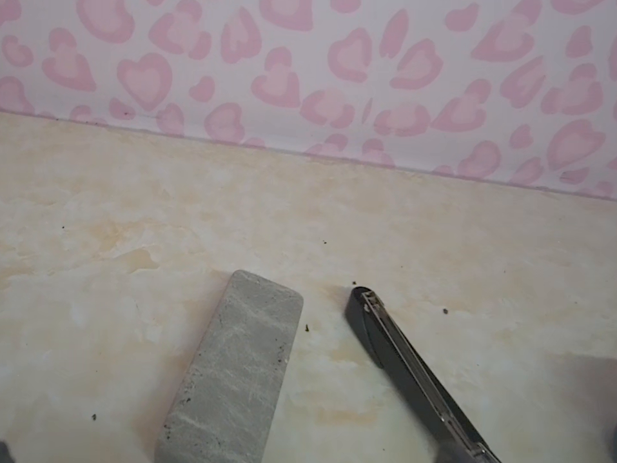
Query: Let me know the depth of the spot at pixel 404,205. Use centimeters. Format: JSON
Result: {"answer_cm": 58.6}
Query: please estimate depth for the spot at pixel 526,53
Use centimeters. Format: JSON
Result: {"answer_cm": 61.1}
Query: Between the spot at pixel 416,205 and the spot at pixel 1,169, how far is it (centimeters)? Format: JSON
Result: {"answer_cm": 50.3}
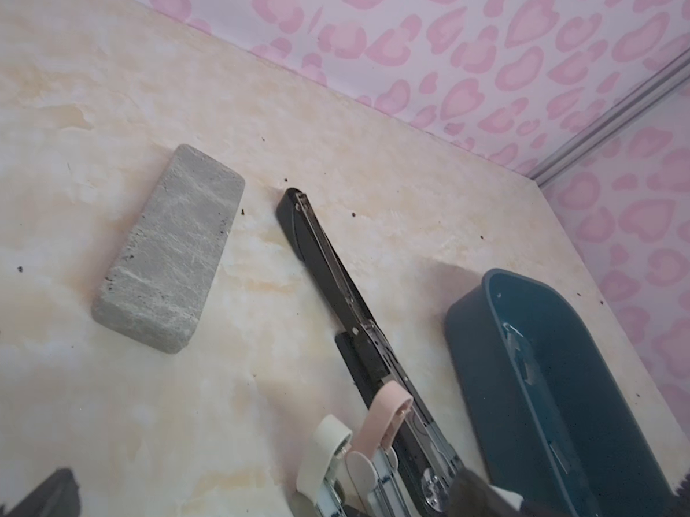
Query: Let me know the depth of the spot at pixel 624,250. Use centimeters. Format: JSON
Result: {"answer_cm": 82.1}
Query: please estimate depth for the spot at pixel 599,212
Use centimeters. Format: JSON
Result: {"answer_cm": 86.1}
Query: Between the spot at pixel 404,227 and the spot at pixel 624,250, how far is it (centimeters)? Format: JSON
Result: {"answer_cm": 51.3}
